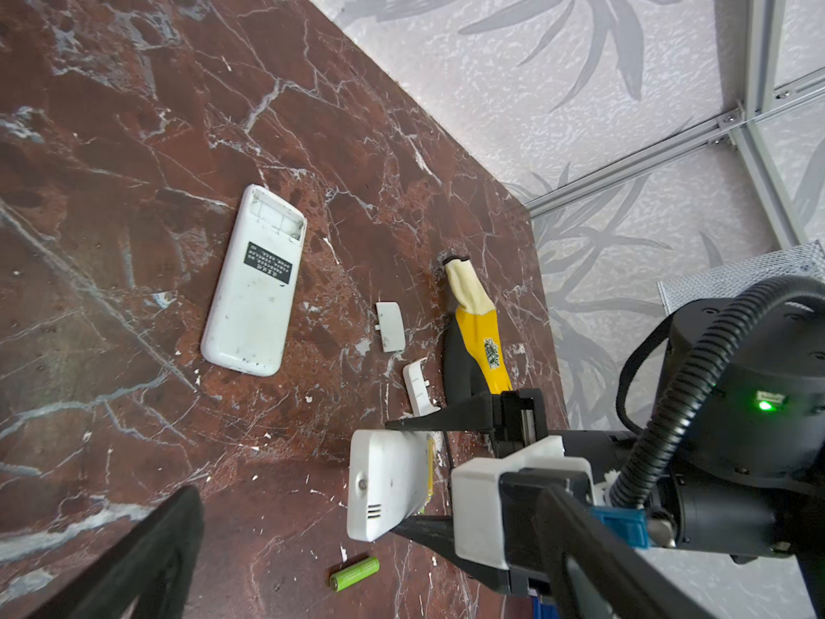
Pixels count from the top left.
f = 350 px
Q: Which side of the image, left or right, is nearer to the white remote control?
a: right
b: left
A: b
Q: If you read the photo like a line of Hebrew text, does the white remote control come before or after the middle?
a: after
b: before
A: a
